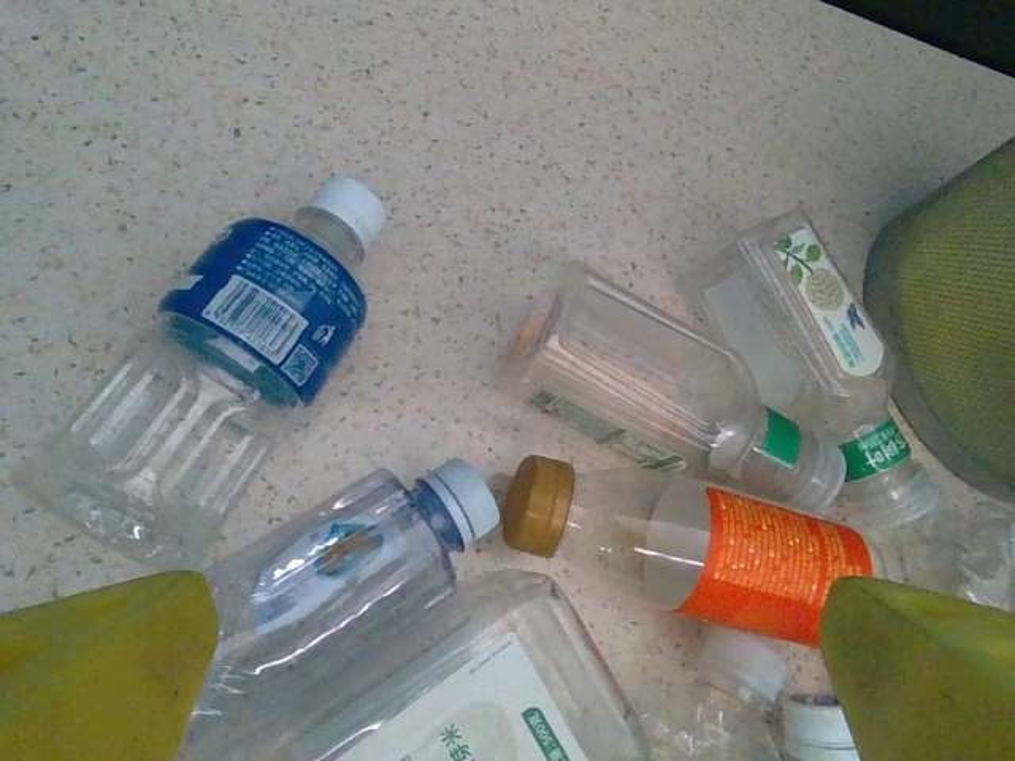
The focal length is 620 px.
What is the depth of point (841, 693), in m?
0.088
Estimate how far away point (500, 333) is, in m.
0.303
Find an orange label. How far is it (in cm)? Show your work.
Location: (773, 563)
Endpoints: (762, 632), (794, 513)
Size in pixels = √((794 − 762)² + (632 − 513)²) = 123 px
Real size ≈ 5.1 cm
Depth = focal length × real size ÷ size in pixels = 620 × 5.1 ÷ 123 = 25.7 cm
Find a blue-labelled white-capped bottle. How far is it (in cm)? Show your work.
Location: (149, 466)
Endpoints: (95, 538), (341, 178)
Size in pixels = √((341 − 95)² + (538 − 178)²) = 436 px
Real size ≈ 16.5 cm
Depth = focal length × real size ÷ size in pixels = 620 × 16.5 ÷ 436 = 23.5 cm
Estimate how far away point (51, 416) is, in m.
0.235
